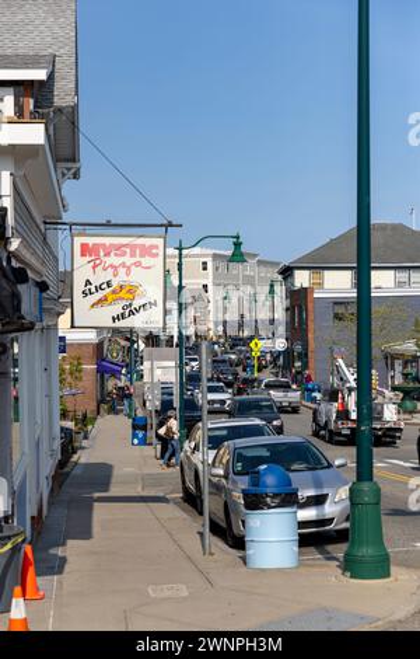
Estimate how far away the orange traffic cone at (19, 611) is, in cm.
856.2
